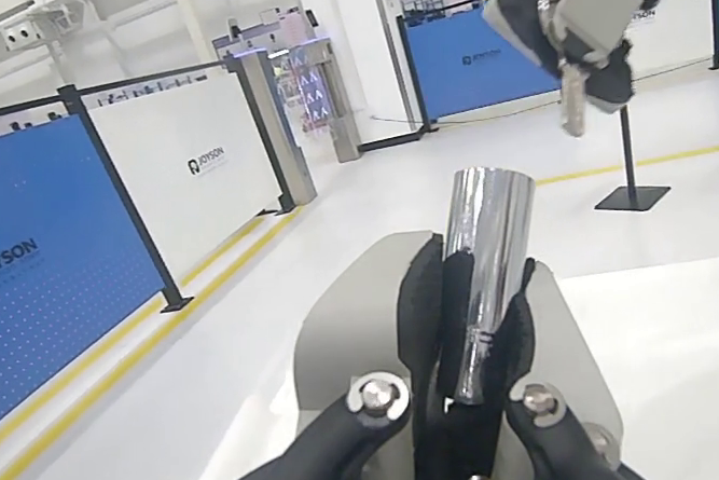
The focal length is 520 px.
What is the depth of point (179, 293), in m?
2.826
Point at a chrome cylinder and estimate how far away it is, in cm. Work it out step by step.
Location: (488, 210)
Opposite edges: (466, 404), (495, 169)
Span in the image = √((495 - 466)² + (404 - 169)²) = 237 px
Actual span ≈ 5.1 cm
Distance from the camera = focal length × actual span / span in the image = 520 × 5.1 / 237 = 11.2 cm
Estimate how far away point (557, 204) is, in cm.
275.2
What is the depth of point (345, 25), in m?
4.698
